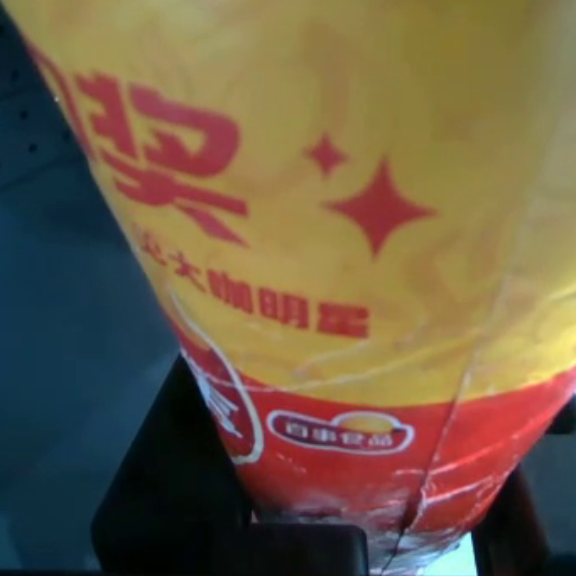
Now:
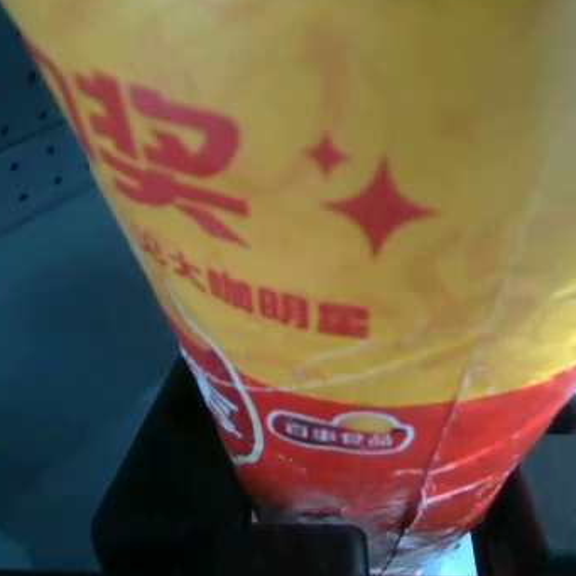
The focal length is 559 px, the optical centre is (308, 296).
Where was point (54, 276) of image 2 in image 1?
[30, 252]
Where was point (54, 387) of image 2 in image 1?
[31, 373]
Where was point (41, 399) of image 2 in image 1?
[16, 386]
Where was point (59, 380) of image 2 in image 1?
[37, 366]
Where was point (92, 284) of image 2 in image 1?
[71, 261]
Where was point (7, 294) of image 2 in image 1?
out of view
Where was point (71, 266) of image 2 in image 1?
[49, 241]
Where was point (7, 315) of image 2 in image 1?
out of view
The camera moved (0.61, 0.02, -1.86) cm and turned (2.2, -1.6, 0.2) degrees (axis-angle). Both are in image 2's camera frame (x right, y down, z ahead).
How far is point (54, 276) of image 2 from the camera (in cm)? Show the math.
Match in image 1: (30, 252)
Lens distortion: small
Without the rotation = (30, 252) rotated by (-2.2, 1.6, -0.2) degrees = (50, 275)
Parallax in x = 50 - 54 = -4 px, too small to triangulate
Depth by eye ≈ 30.5 cm
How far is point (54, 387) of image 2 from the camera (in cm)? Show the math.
Match in image 1: (31, 373)
Lens distortion: small
Without the rotation = (31, 373) rotated by (-2.2, 1.6, -0.2) degrees = (49, 395)
Parallax in y = 395 - 387 = 8 px, too small to triangulate
Depth by eye ≈ 26.2 cm
